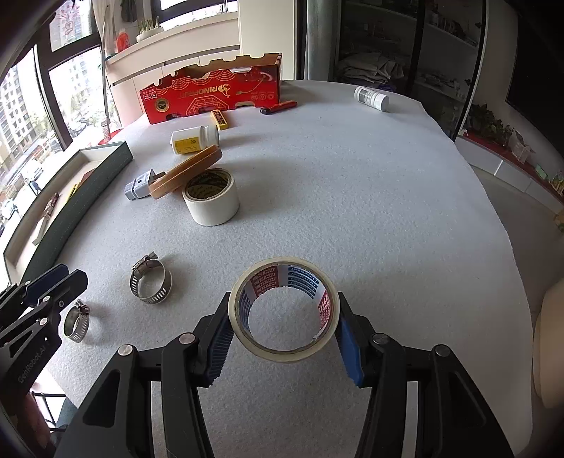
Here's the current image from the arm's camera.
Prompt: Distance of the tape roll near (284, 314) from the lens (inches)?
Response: 5.6 inches

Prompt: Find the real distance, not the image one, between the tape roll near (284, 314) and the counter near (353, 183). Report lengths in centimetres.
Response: 15.4 centimetres

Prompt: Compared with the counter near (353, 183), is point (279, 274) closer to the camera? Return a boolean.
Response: True

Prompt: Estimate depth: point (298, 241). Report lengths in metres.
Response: 0.177 metres

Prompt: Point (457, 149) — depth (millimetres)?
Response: 301 millimetres

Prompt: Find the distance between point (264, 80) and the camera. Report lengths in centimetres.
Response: 31.3 centimetres

